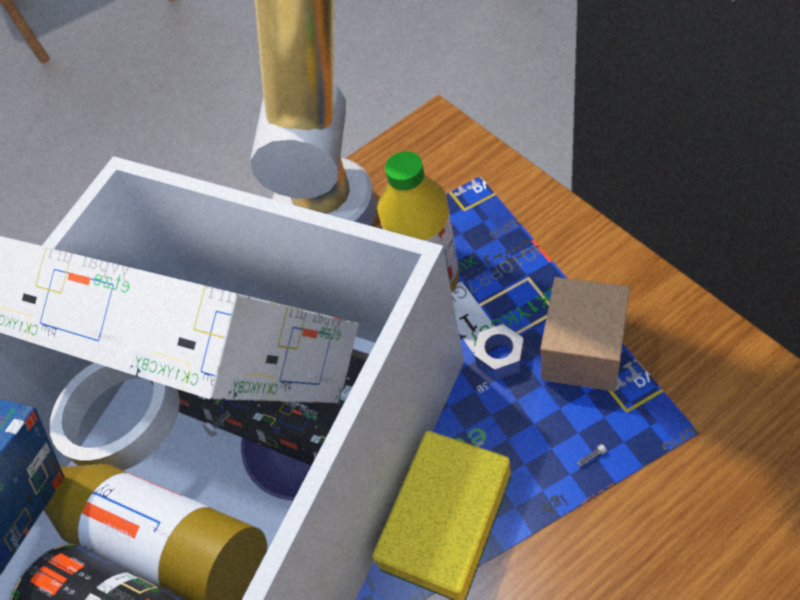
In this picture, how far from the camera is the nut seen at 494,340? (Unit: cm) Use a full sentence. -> The camera is separated from the nut seen at 494,340 by 70.1 cm.
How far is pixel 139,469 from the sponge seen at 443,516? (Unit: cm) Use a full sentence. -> The straight-line distance between pixel 139,469 and the sponge seen at 443,516 is 27.6 cm.
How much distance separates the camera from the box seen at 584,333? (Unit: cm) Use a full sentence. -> The camera is separated from the box seen at 584,333 by 64.1 cm.
